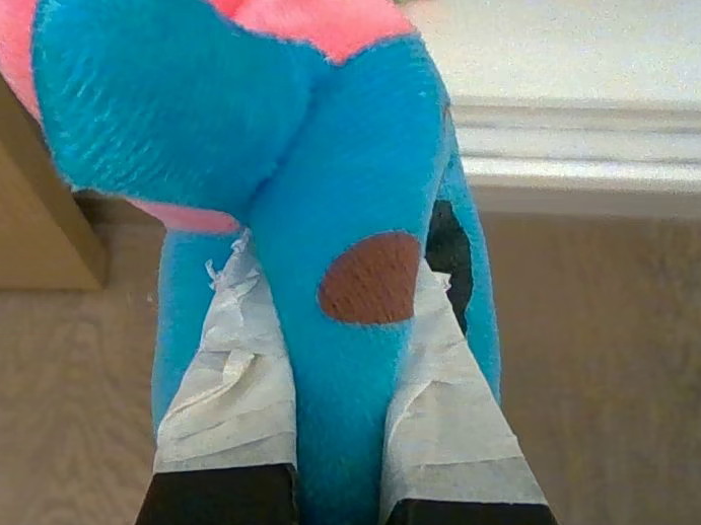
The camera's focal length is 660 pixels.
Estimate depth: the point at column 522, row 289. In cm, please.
Its depth is about 79.5 cm.
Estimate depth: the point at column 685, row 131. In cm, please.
Its depth is about 82.1 cm.
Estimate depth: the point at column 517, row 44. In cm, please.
Its depth is about 84.1 cm.
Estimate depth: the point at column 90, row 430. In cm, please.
Its depth is about 68.5 cm.
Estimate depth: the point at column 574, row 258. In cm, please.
Its depth is about 81.8 cm.
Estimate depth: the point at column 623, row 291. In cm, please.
Its depth is about 80.6 cm.
